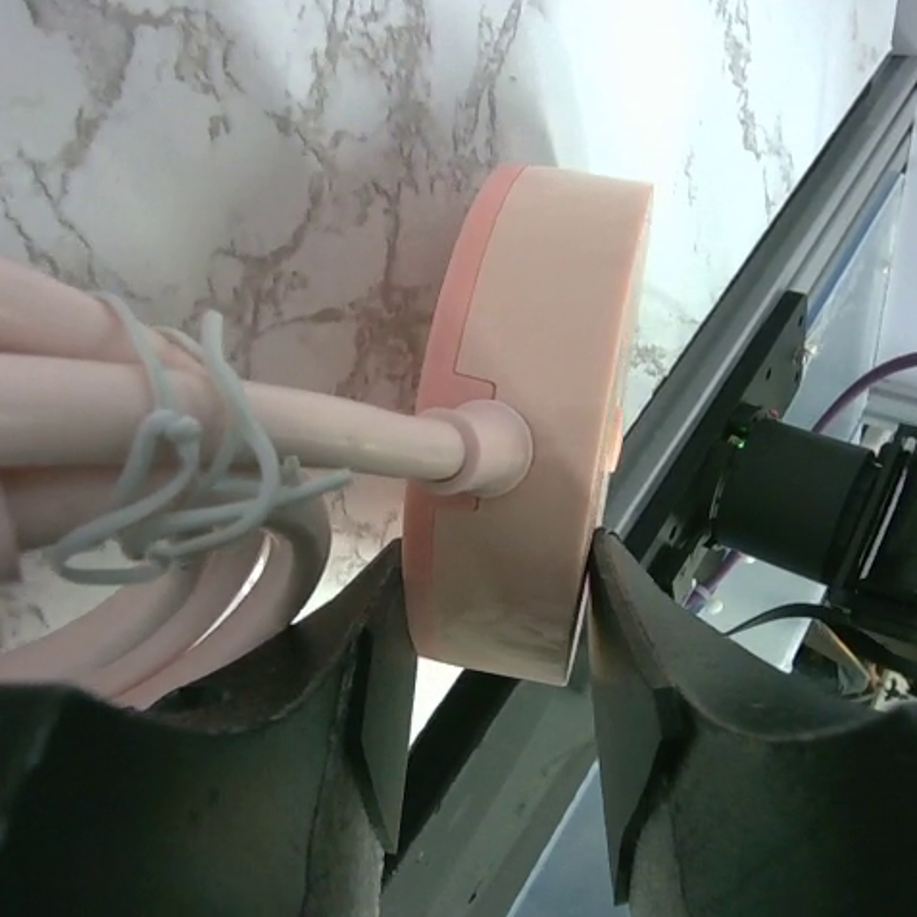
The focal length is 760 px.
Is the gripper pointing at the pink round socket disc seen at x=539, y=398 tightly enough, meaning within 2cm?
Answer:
no
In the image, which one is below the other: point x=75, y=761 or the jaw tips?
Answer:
point x=75, y=761
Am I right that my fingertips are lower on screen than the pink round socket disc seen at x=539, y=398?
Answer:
yes
